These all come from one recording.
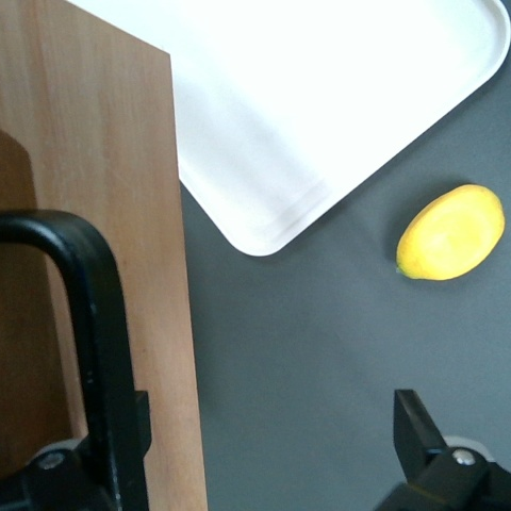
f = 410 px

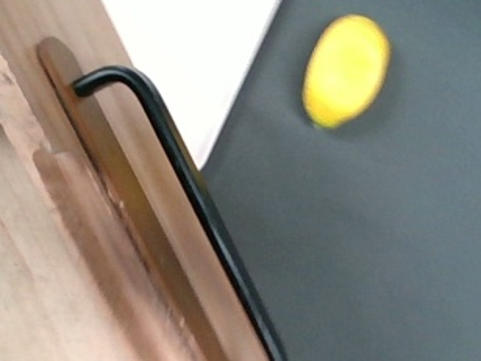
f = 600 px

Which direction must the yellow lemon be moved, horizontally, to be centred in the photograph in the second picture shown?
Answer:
left
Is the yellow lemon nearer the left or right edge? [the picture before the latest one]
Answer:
right
